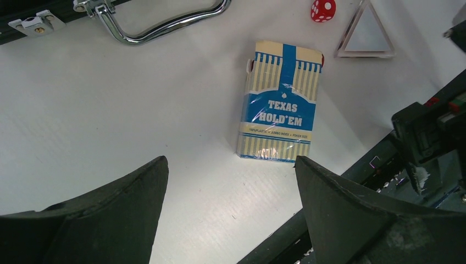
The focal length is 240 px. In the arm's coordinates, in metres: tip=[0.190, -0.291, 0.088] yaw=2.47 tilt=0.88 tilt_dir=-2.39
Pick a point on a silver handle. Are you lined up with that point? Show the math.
Silver handle: at (165, 25)
Going straight down, the gripper lands at: (217, 150)
Offset right in the image ≈ -0.048 m
Offset up in the image ≈ 0.113 m
Image right, in the arm's axes = (cos(yaw), sin(yaw)) = (cos(2.47), sin(2.47)) = (-0.783, 0.622)
Image up, in the arm's axes = (-sin(yaw), cos(yaw)) = (-0.622, -0.783)
Move = offset right * image right + offset up * image up = -0.048 * (-0.783, 0.622) + 0.113 * (-0.622, -0.783) = (-0.033, -0.118) m
New position = tip + move = (0.190, -0.291) + (-0.033, -0.118) = (0.157, -0.409) m
Length of the move = sqrt((-0.033)^2 + (-0.118)^2) = 0.123 m
Lined up (within 0.02 m)? 0.123 >= 0.02, so no
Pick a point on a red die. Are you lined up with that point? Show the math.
Red die: at (323, 10)
Going straight down, the gripper lands at: (217, 150)
Offset right in the image ≈ 0.099 m
Offset up in the image ≈ 0.134 m
Image right, in the arm's axes = (cos(yaw), sin(yaw)) = (cos(2.47), sin(2.47)) = (-0.783, 0.622)
Image up, in the arm's axes = (-sin(yaw), cos(yaw)) = (-0.622, -0.783)
Move = offset right * image right + offset up * image up = 0.099 * (-0.783, 0.622) + 0.134 * (-0.622, -0.783) = (-0.161, -0.043) m
New position = tip + move = (0.190, -0.291) + (-0.161, -0.043) = (0.029, -0.334) m
Length of the move = sqrt((-0.161)^2 + (-0.043)^2) = 0.167 m
Lined up (within 0.02 m)? 0.167 >= 0.02, so no
